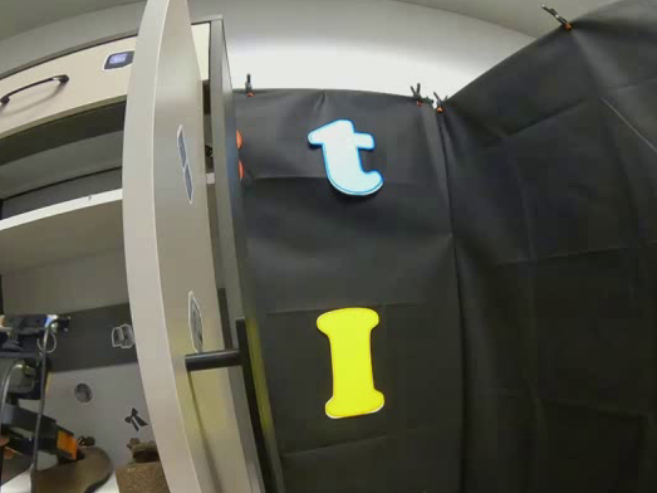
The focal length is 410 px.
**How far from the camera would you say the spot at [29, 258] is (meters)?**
0.577 meters.

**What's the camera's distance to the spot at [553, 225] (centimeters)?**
80.7 centimeters.

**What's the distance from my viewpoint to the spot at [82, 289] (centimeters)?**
65.6 centimeters.

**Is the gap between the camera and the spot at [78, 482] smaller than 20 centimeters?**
No.

